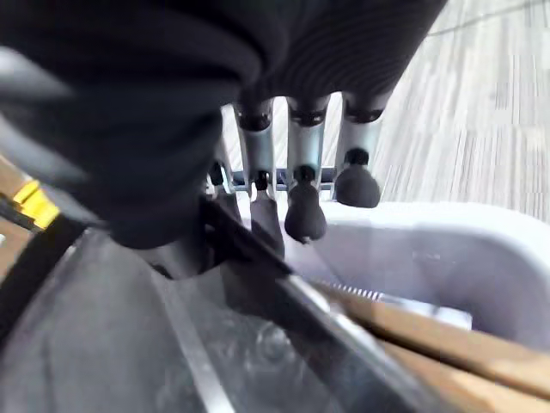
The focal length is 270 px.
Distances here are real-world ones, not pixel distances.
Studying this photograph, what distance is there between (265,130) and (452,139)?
2.626 ft

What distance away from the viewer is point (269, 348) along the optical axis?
87 millimetres

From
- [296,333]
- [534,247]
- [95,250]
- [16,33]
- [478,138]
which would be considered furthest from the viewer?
[478,138]

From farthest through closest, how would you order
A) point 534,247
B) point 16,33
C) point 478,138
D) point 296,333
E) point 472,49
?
point 472,49 > point 478,138 > point 534,247 > point 296,333 > point 16,33

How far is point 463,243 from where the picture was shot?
4.88 inches

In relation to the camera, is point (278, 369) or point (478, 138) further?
point (478, 138)

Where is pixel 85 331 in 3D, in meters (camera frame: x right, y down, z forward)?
(-0.085, 0.054, 0.131)

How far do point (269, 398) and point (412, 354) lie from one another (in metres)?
0.045

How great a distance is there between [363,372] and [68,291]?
15.1 cm

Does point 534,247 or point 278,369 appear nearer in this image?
point 278,369

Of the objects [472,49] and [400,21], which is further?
[472,49]

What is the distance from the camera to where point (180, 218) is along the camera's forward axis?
77 mm

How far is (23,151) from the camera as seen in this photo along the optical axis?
61 millimetres

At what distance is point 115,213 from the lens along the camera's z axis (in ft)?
0.218

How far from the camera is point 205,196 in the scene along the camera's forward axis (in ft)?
0.338

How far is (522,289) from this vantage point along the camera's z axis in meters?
0.114

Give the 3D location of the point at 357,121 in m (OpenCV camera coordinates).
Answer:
(0.037, -0.039, 0.107)

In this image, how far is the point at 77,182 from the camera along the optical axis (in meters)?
0.059

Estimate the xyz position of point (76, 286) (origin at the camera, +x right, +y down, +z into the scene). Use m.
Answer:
(-0.100, 0.036, 0.146)

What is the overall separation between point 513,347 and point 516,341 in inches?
2.56

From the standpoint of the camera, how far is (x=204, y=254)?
9.9 cm

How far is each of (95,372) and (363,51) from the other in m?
0.155

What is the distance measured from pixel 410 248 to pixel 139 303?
0.133 meters
